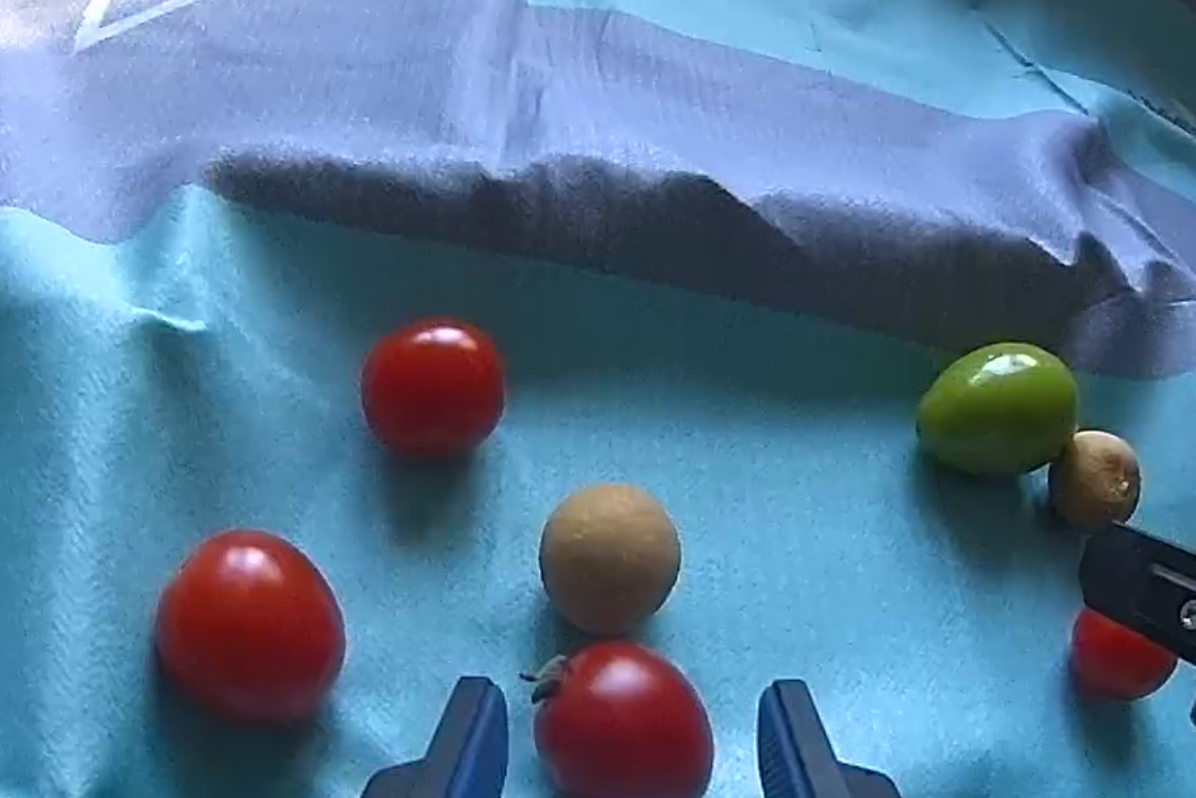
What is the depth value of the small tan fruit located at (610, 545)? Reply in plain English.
By my estimate, the small tan fruit located at (610, 545) is 13.9 cm from the camera.
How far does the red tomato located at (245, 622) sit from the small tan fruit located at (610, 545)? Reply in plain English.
The small tan fruit located at (610, 545) and the red tomato located at (245, 622) sit about 6.2 cm from each other.
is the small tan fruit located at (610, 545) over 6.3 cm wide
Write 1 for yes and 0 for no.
0
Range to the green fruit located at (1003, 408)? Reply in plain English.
The scene depth at the green fruit located at (1003, 408) is 17.7 cm.
